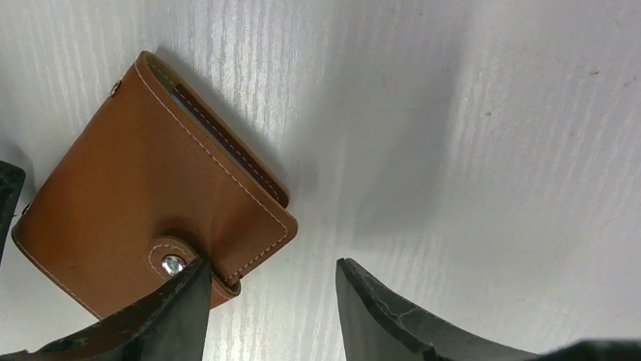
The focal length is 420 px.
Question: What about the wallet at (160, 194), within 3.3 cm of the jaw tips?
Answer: no

